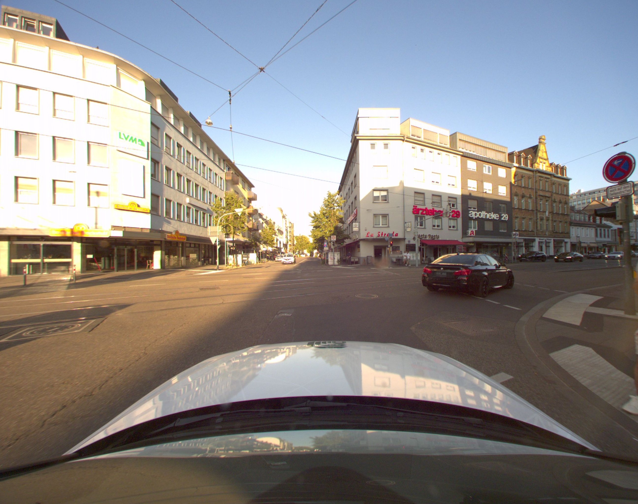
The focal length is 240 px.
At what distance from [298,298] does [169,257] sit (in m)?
29.8

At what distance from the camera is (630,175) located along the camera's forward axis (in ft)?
17.9

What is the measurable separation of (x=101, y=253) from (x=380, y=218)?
3301 cm

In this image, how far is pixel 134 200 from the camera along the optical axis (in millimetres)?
19267

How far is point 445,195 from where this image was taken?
33.7 m

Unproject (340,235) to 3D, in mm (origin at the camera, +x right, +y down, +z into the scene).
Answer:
(2293, -2028, 33028)

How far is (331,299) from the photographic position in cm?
758

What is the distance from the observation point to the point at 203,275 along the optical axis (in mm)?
18627

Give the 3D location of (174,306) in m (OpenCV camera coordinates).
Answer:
(-4.29, 1.57, 6.87)

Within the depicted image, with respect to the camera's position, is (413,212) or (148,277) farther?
(413,212)

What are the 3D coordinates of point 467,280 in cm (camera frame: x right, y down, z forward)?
(442, 90, 730)

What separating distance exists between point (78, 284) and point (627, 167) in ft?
73.7

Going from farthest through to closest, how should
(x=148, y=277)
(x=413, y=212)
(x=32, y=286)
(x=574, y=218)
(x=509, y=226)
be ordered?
(x=574, y=218) → (x=509, y=226) → (x=413, y=212) → (x=148, y=277) → (x=32, y=286)

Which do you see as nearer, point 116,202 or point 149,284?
point 149,284

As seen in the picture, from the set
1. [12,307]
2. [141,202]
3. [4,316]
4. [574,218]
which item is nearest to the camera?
[4,316]

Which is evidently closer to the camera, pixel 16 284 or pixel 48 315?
pixel 48 315

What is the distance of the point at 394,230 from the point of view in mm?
30228

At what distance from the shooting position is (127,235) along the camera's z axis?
56.5ft

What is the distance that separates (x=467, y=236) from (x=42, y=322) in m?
41.2

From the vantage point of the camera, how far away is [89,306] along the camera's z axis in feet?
22.6

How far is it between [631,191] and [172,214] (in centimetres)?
2842

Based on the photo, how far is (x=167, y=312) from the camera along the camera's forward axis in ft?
20.0

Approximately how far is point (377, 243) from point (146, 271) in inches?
947
